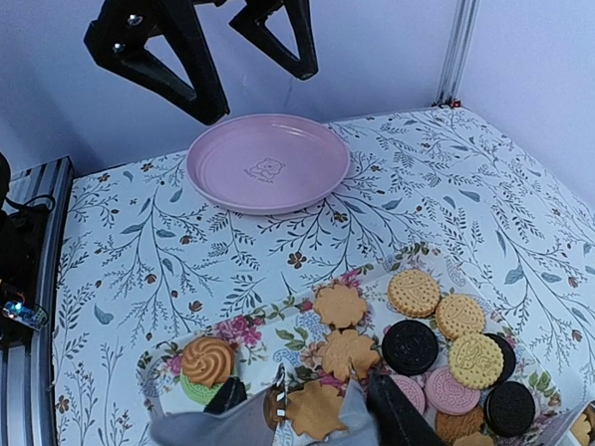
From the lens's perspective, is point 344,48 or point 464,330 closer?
point 464,330

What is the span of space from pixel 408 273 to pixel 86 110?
0.478 meters

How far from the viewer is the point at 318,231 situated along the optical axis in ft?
1.152

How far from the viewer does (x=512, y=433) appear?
18.6 centimetres

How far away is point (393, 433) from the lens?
0.069 meters

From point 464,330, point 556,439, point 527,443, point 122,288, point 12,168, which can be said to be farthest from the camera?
point 12,168

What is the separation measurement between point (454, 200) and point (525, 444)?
292 millimetres

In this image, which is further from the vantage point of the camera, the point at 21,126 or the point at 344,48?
the point at 344,48

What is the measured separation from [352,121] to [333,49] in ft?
0.420

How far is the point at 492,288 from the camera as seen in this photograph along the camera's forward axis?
30.0cm

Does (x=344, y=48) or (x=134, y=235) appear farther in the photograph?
(x=344, y=48)

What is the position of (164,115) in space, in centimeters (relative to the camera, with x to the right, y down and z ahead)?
(-20.4, -16.3, 47.7)

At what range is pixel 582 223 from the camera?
0.370 metres

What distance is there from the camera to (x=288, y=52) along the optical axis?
215 mm

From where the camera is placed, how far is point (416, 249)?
31.9 cm

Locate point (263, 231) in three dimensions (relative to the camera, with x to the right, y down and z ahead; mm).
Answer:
(-35, 9, 349)

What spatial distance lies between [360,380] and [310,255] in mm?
136

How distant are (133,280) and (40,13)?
1.212ft

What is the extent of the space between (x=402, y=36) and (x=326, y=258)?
0.448m

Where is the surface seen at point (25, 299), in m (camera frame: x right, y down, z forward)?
(-0.257, 0.073, 0.244)

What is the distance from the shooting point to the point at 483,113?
578 millimetres

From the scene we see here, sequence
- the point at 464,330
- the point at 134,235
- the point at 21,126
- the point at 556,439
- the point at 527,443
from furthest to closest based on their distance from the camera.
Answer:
the point at 21,126, the point at 134,235, the point at 464,330, the point at 527,443, the point at 556,439

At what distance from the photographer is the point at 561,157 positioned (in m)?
0.442
